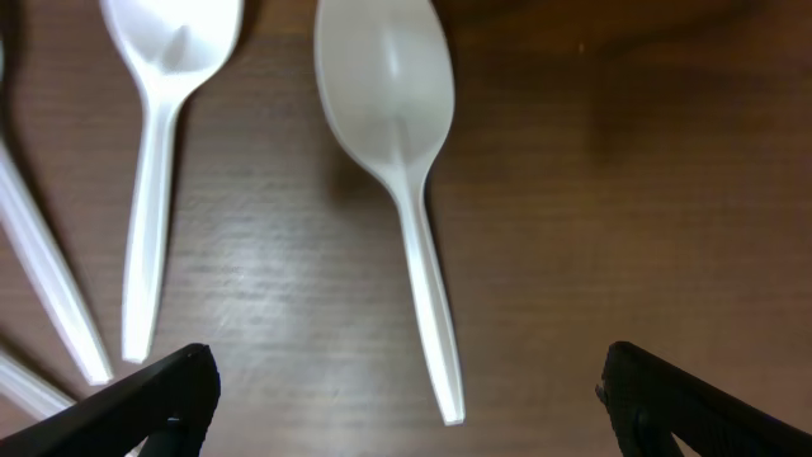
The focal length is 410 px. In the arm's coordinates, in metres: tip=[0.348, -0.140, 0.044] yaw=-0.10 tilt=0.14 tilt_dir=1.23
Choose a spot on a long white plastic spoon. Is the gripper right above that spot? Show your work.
Long white plastic spoon: at (27, 230)
Going straight down, the gripper lands at: (397, 279)
Offset right in the picture ≈ -0.128 m
Offset up in the picture ≈ 0.018 m
Picture right, in the arm's axes = (cos(yaw), sin(yaw)) = (cos(-0.10), sin(-0.10)) = (0.995, -0.100)
Picture up, in the arm's axes = (-sin(yaw), cos(yaw)) = (0.100, 0.995)
Move = offset right × picture right + offset up × picture up = -0.128 × (0.995, -0.100) + 0.018 × (0.100, 0.995) = (-0.126, 0.031) m
Target = tip + move = (0.348, -0.140) + (-0.126, 0.031) = (0.222, -0.109) m
Length of the move = √((-0.126)² + 0.031²) = 0.130 m
Lined up (within 0.02 m)? 0.130 ≥ 0.02, so no
